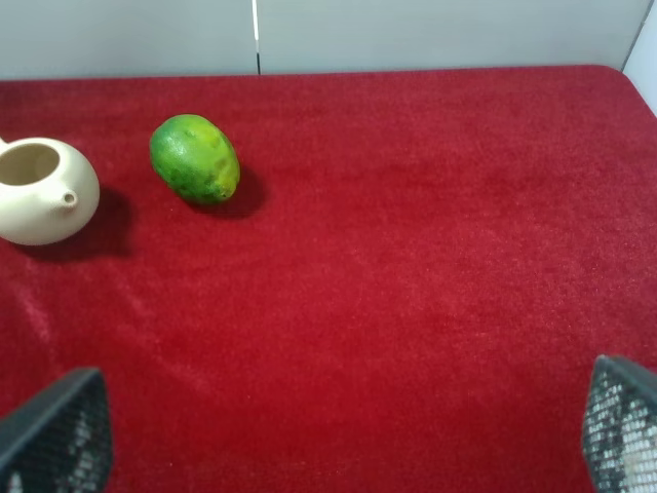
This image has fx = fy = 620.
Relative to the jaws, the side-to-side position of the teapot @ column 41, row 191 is 20 cm left.
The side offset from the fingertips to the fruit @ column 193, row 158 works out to 10 cm left.
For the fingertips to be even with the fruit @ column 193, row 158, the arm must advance 38 cm.
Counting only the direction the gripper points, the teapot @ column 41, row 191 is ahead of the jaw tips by 34 cm.
